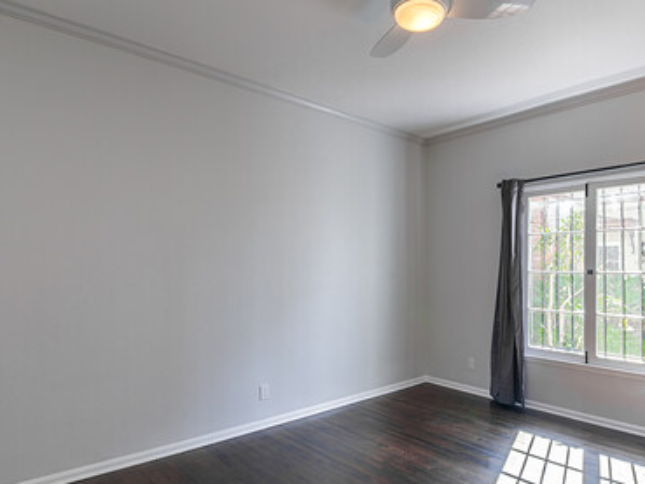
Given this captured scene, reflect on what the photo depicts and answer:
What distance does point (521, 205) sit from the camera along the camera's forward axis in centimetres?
418

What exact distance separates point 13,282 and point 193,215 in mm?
1153

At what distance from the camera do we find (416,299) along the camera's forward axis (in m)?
5.12

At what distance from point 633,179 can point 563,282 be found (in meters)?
1.02

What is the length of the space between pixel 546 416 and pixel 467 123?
2.85m

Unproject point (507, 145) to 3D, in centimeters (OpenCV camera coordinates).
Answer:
(180, -92, 437)

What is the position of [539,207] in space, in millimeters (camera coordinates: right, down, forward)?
(2036, -325, 4177)

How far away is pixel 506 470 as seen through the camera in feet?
9.36

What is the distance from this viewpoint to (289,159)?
412cm

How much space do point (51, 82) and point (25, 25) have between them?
1.07 feet

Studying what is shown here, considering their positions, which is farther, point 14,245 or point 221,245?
point 221,245

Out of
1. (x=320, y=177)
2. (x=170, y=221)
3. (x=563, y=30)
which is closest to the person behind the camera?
(x=563, y=30)

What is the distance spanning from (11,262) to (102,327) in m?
0.63

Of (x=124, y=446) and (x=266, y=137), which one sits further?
(x=266, y=137)

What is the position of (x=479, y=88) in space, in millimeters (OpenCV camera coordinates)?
(1304, -1254, 3736)

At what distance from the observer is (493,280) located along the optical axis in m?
4.43

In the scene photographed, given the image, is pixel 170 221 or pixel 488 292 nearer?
pixel 170 221

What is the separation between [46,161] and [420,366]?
3920 millimetres

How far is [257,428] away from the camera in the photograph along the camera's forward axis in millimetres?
3754

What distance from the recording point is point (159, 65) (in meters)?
3.45

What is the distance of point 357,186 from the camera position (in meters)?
4.64

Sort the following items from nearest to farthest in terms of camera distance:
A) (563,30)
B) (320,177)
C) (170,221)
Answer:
(563,30)
(170,221)
(320,177)

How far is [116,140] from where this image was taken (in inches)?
128
